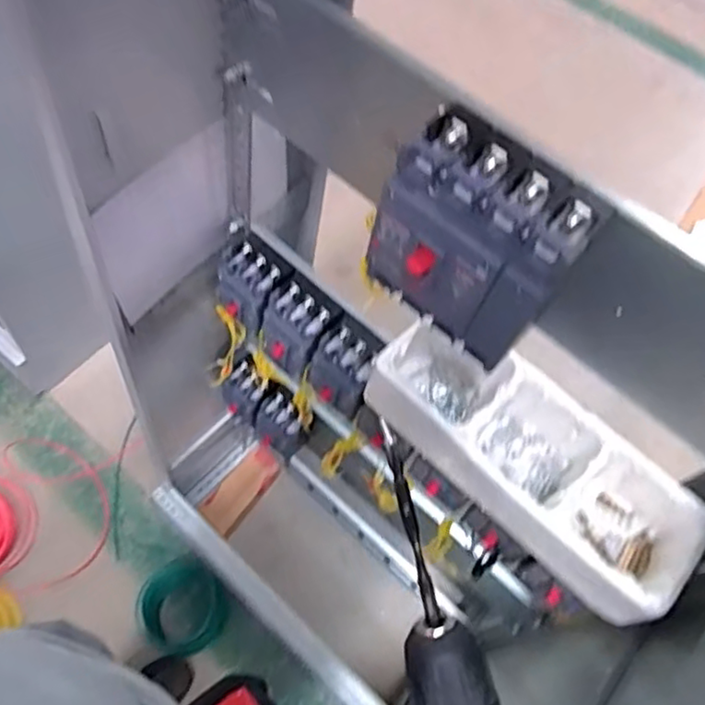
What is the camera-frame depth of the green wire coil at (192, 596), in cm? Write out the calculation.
Edges: (147, 638), (219, 580)
Real size across the line of sight ≈ 20.7 cm
Size in pixels = √((219 − 147)² + (638 − 580)²) = 92 px
Focal length ≈ 660 px
Distance from the camera = focal length × real size / size in pixels = 660 × 20.7 / 92 = 148.5 cm
